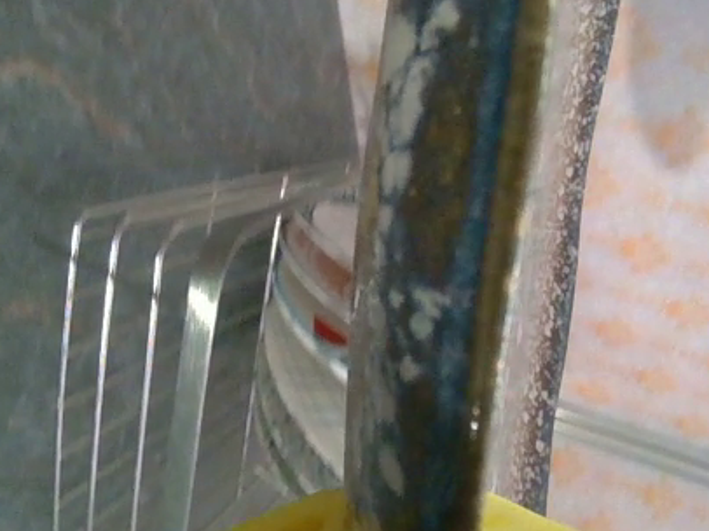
Which is the more faraway one, pixel x=667, y=271 or pixel x=27, y=427? Tell me briefly.
Answer:
It would be pixel x=667, y=271.
How far off is pixel x=142, y=205 from whoever took this picture (cm)? Tell me briefly.
Answer:
Approximately 40.3 centimetres.
What is the distance between the camera and pixel x=53, y=191 (cm)? Tell me briefly.
Answer:
Estimated at 34.1 centimetres.
